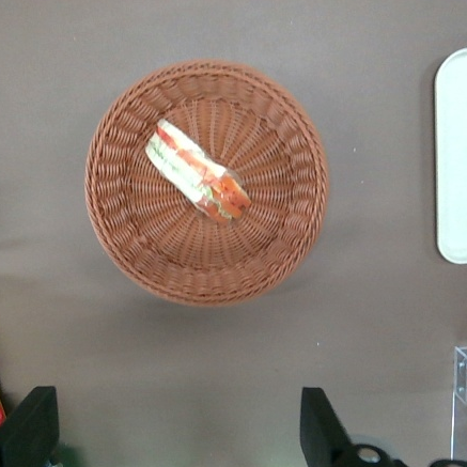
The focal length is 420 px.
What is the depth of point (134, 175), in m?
0.544
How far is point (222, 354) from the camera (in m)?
0.616
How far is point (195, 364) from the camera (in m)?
0.623
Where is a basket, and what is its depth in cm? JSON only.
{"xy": [190, 260], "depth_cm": 56.7}
